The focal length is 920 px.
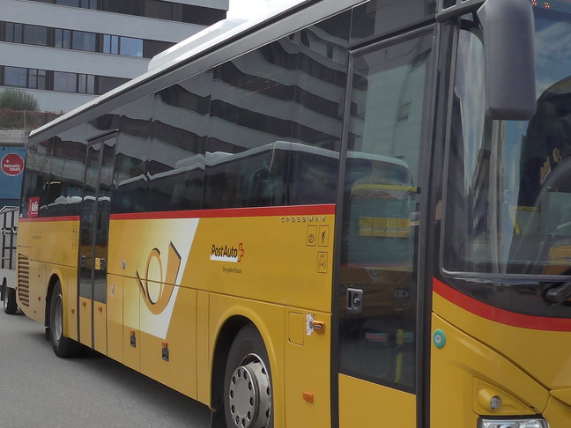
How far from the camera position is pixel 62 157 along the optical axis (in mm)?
12220

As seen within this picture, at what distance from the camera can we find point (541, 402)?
4066 mm

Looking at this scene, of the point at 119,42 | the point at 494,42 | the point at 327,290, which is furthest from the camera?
the point at 119,42

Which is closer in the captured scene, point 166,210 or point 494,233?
point 494,233

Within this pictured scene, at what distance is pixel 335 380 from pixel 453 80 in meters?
1.84

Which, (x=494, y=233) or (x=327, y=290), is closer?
(x=494, y=233)

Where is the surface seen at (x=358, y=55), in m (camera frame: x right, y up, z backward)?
(0.42, 0.91, -5.26)

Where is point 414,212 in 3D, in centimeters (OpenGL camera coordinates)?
(64, 1, -452)

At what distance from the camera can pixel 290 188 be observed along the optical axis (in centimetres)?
584

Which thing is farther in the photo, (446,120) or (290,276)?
(290,276)

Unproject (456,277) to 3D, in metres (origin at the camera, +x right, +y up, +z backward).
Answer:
(0.78, -0.29, -4.19)

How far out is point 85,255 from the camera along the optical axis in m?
10.6

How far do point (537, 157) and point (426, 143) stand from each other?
55cm

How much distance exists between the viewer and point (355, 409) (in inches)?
194

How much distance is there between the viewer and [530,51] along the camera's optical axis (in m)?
3.90

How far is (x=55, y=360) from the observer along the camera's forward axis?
11.8 metres

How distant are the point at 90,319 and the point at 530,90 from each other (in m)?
7.50

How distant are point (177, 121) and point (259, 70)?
5.58ft

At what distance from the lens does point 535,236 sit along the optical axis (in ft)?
13.6

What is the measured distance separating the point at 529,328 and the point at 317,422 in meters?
1.72

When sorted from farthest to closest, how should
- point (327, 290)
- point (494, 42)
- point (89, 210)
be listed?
1. point (89, 210)
2. point (327, 290)
3. point (494, 42)

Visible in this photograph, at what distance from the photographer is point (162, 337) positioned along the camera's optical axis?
8.07m

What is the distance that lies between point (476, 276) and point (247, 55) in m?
3.28
